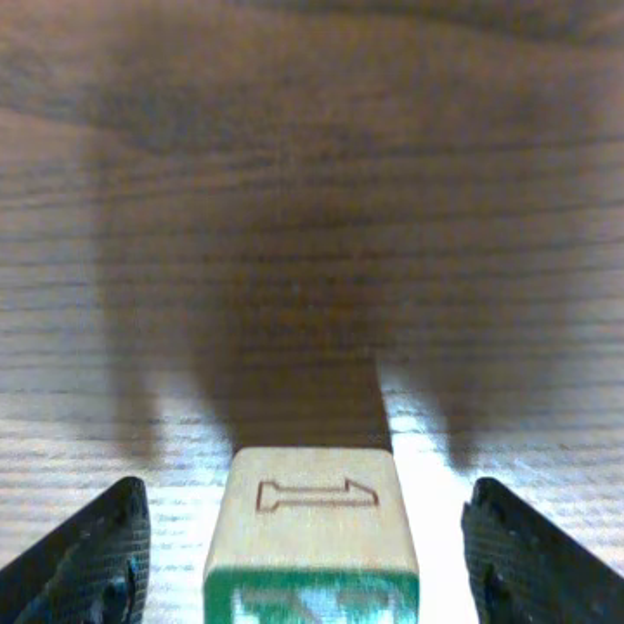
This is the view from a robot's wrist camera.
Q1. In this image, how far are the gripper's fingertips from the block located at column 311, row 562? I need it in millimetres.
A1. 20

